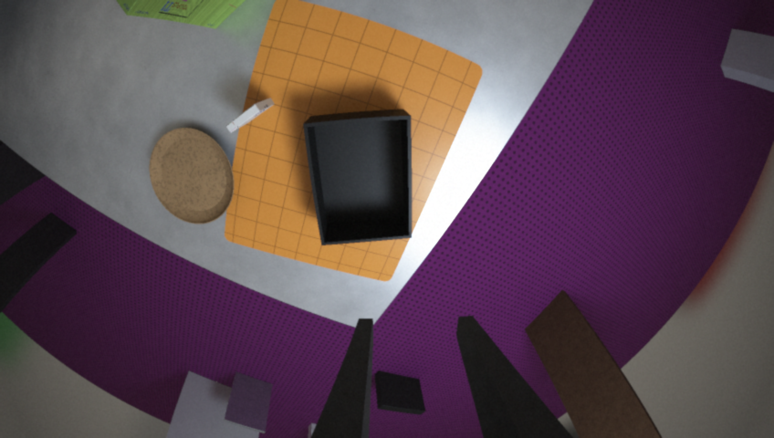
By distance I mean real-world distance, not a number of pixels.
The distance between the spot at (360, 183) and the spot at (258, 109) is 16.2 cm.
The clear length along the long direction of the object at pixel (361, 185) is 14.4 cm.
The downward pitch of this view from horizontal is 61 degrees.
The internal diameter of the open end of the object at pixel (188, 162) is 13.9 cm.
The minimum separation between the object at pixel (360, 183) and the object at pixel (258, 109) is 4.8 cm.
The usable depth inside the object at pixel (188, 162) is 1.1 cm.
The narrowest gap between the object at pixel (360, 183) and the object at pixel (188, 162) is 11.1 cm.
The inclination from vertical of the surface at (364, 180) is 90 degrees.
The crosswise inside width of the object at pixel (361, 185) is 10.6 cm.
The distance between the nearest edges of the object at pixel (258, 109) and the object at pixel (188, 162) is 4.6 cm.
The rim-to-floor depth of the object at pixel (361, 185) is 5.0 cm.
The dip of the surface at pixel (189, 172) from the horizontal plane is 0 degrees.
